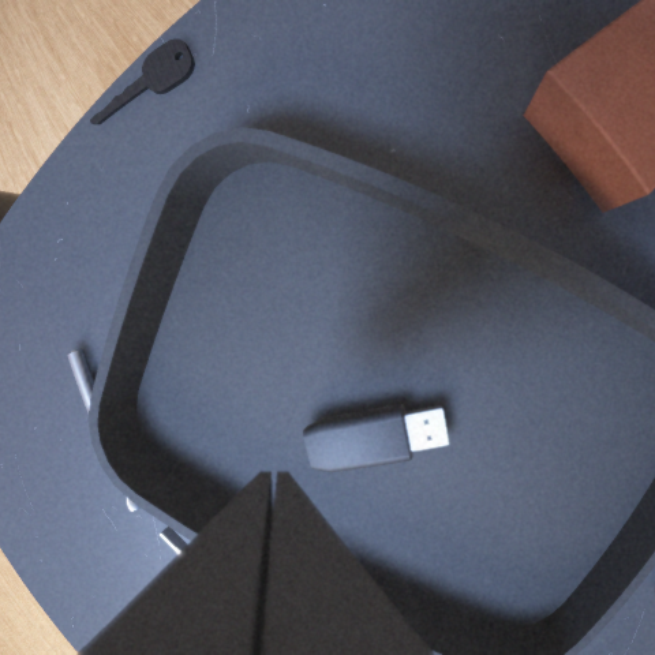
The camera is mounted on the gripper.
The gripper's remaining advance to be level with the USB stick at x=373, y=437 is 33 millimeters.
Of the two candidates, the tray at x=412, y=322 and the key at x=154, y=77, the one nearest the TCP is the tray.
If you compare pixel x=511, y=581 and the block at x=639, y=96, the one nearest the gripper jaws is pixel x=511, y=581.
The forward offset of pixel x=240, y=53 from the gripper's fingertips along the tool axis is 66 millimeters.
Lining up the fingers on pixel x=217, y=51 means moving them 24 millimeters left and 135 millimeters up.
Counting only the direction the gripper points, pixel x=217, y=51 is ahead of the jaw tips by 69 millimeters.
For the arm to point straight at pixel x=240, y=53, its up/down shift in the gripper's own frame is 132 millimeters up.
